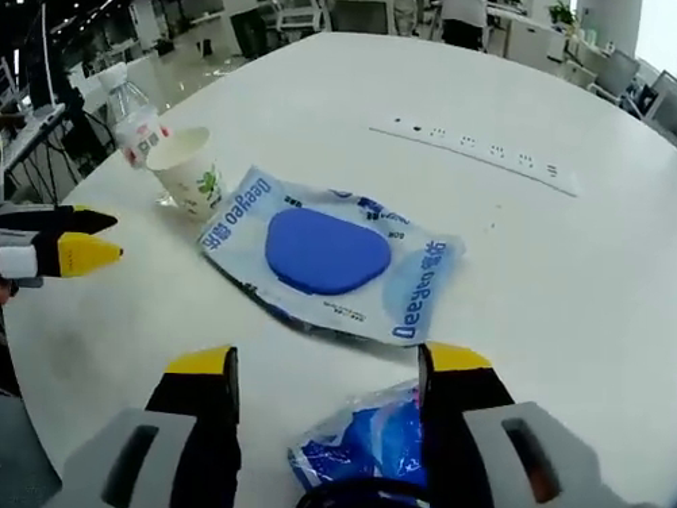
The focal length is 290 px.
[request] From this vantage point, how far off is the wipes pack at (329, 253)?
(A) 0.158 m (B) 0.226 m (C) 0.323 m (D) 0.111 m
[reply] B
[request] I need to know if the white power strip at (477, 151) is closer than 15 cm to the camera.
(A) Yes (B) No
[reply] B
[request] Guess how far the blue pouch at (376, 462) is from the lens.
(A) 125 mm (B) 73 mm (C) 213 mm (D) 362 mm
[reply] A
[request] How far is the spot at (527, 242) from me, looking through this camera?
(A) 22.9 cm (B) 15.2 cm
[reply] A
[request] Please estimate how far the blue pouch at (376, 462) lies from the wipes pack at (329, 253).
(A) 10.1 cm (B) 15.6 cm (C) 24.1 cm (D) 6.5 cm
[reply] B
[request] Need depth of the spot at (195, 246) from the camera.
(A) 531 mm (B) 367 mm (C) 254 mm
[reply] C
